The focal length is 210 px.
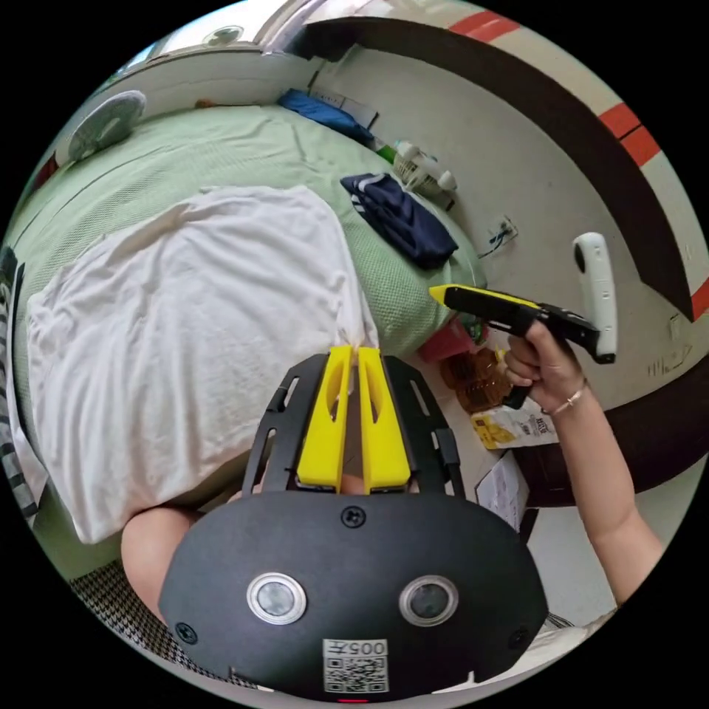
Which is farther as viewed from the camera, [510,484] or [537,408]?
[510,484]

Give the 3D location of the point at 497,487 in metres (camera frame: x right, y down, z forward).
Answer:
(0.965, 0.902, 1.073)

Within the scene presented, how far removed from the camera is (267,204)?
0.923 feet

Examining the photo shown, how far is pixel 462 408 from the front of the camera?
112.2 centimetres

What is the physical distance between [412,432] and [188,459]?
0.746 feet

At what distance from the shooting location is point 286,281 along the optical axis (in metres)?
0.257

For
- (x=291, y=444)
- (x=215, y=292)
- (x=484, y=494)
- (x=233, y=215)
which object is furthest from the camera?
(x=484, y=494)

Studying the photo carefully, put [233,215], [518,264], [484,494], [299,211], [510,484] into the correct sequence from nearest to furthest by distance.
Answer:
[233,215]
[299,211]
[518,264]
[484,494]
[510,484]

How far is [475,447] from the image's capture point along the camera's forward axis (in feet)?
3.528

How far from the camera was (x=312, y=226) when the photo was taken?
0.996 feet

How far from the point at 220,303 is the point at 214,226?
0.142 m

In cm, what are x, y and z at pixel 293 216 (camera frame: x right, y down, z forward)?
(-11.2, -24.2, 29.8)

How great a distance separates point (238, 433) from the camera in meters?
0.194

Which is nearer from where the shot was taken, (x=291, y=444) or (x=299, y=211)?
(x=291, y=444)

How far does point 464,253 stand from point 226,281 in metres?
0.684

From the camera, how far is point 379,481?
0.202 feet

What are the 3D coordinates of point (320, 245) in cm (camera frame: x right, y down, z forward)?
(-6.1, -17.7, 29.8)

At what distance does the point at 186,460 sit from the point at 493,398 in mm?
1234

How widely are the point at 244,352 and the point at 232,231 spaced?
0.191 metres

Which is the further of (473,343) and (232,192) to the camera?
(473,343)

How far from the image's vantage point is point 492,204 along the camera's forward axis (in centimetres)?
64.8

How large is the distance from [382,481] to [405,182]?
3.034 ft

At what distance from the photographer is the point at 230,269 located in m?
0.224
